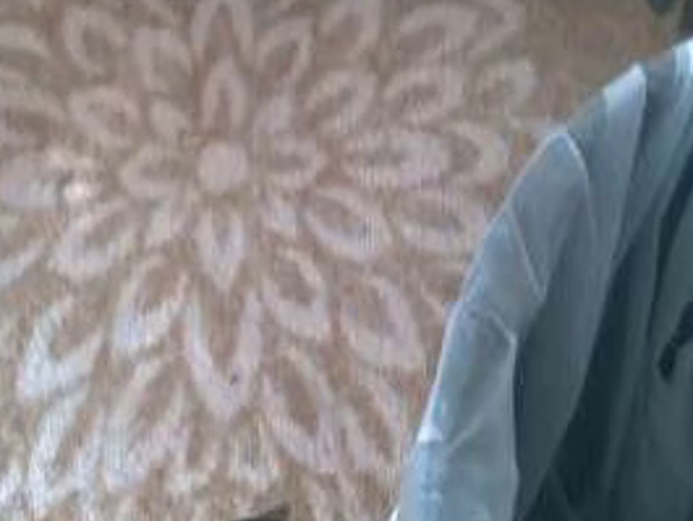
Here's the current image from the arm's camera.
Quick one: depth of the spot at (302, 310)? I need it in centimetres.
53.0 cm

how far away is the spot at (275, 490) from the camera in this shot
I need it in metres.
0.479 m

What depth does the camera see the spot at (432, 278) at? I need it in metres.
0.539 m

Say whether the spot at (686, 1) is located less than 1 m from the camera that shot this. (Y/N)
Y

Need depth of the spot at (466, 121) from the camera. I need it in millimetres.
594 mm

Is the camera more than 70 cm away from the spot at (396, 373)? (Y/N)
N

